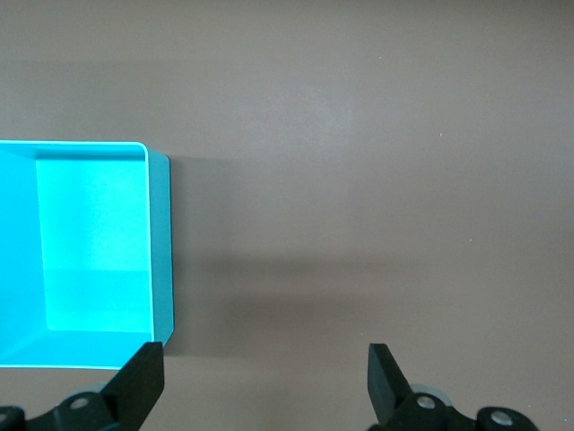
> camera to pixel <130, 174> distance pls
It's roughly 56.5 cm from the lens.
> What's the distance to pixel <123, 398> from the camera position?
About 11.5 cm.
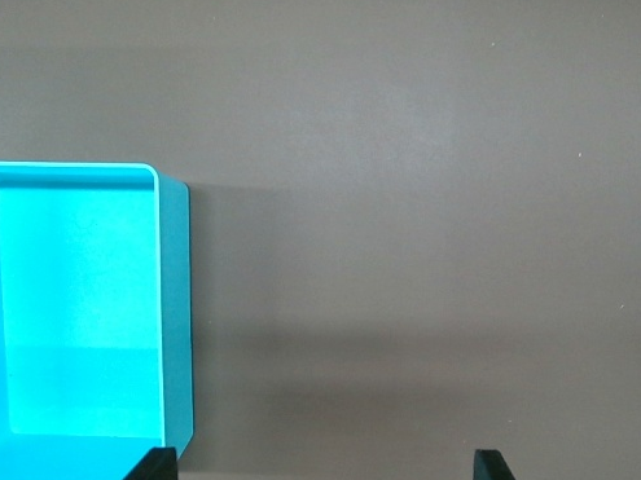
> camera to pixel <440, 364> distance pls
It's roughly 55.9 cm from the lens.
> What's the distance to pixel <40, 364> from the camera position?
About 61.0 cm.
